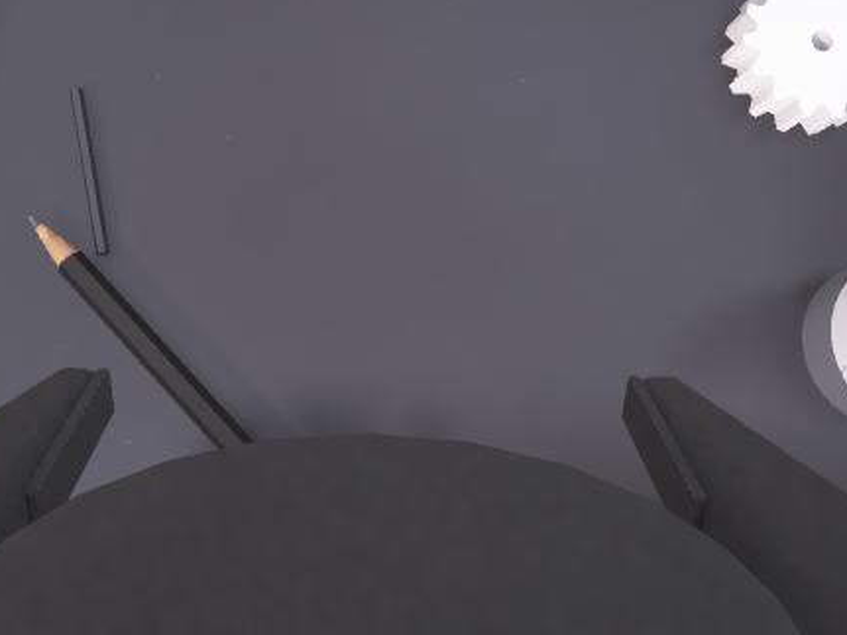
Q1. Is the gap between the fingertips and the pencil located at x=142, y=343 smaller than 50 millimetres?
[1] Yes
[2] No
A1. 2

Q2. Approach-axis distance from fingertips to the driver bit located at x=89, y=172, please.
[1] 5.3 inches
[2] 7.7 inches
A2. 1

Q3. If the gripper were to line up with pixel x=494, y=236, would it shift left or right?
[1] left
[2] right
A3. 2

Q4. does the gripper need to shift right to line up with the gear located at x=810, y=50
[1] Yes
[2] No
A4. 1

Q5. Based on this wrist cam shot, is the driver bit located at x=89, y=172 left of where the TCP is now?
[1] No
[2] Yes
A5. 2

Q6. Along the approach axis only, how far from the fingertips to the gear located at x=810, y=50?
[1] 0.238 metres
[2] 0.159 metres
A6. 2

